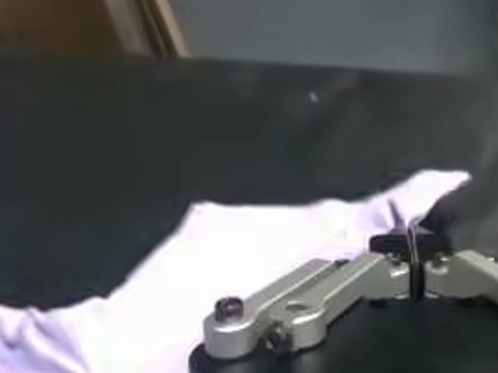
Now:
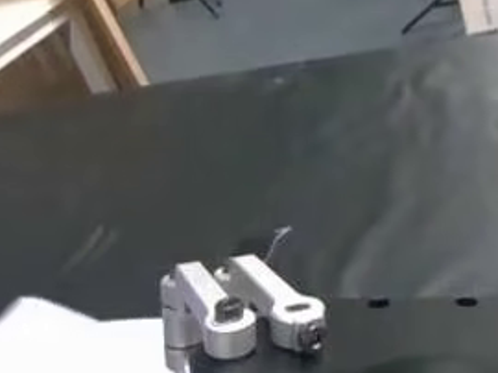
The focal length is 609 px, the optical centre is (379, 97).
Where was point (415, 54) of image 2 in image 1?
out of view
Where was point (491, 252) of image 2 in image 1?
out of view
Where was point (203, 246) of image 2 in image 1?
out of view
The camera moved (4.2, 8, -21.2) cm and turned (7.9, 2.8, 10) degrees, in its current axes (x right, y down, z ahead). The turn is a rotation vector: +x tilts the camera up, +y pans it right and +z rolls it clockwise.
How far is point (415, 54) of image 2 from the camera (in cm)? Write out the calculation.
Match in image 1: out of view, so can't triangulate
Estimated depth ≈ 57.7 cm
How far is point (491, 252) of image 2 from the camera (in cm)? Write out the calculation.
Match in image 1: out of view, so can't triangulate
Estimated depth ≈ 34.7 cm
